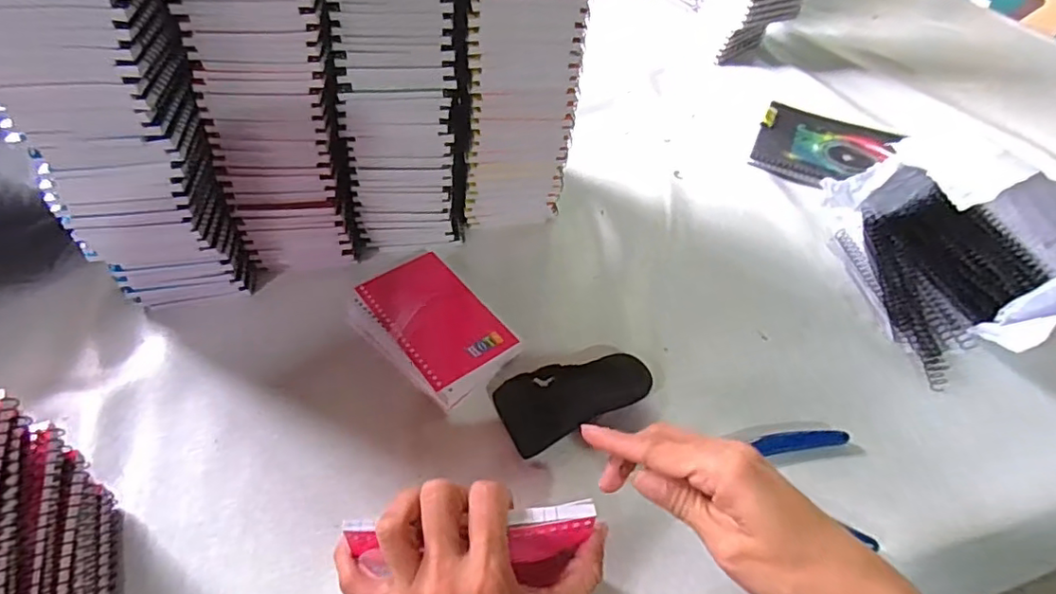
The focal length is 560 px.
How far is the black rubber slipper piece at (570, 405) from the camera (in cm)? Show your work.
Opposite edges: (506, 431), (641, 360)
Physical size ≈ 11.8 cm
Size in pixels = √((641 - 506)² + (431 - 360)²) = 153 px
Distance = focal length × physical size / size in pixels = 560 × 11.8 / 153 = 43.2 cm
